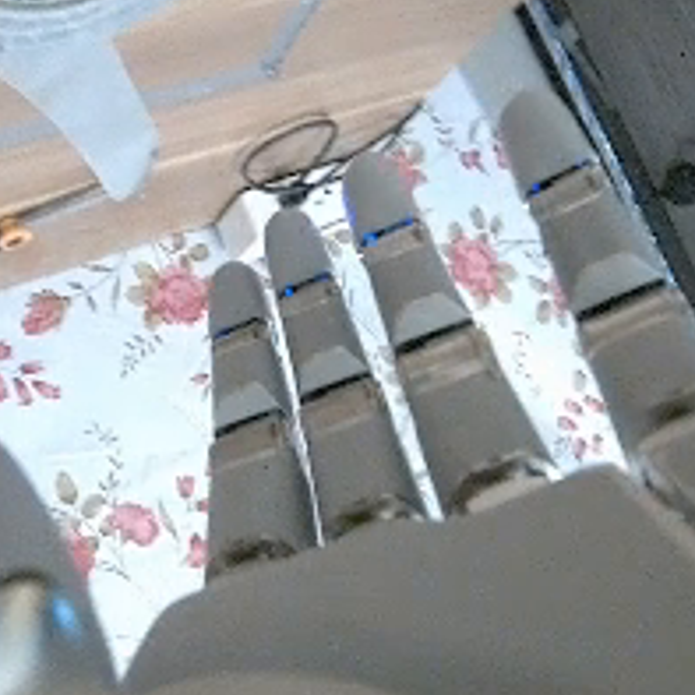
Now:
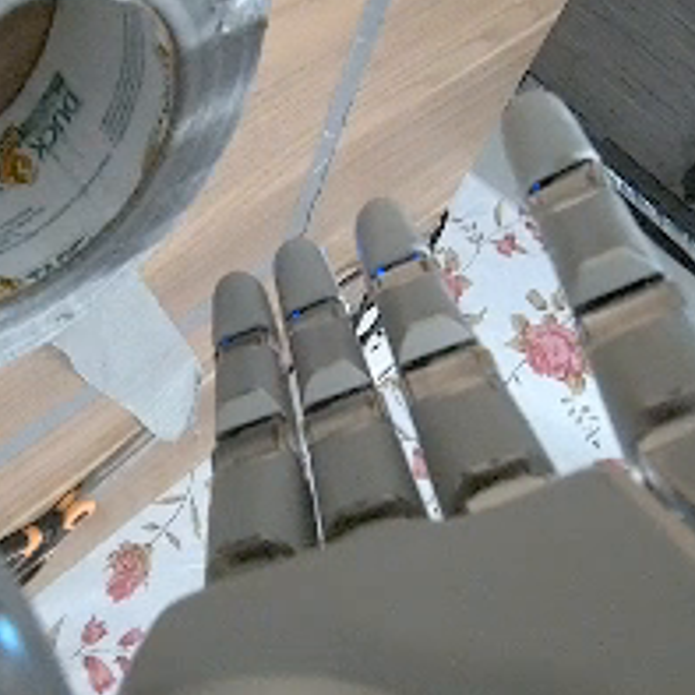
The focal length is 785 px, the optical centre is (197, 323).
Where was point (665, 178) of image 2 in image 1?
[652, 166]
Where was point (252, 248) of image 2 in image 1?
[228, 51]
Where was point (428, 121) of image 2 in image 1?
[424, 1]
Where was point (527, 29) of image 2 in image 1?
out of view
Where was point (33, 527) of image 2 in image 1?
out of view
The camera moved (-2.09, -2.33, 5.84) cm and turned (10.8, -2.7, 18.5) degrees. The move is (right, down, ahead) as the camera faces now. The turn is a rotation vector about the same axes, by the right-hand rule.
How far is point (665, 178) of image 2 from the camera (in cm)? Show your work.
In image 1: (652, 166)
Lens distortion: small, but non-square pixels can throw off triangulation
Depth ≈ 177.0 cm
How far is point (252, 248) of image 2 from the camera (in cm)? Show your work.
In image 1: (228, 51)
Lens distortion: small, but non-square pixels can throw off triangulation
Depth ≈ 42.0 cm
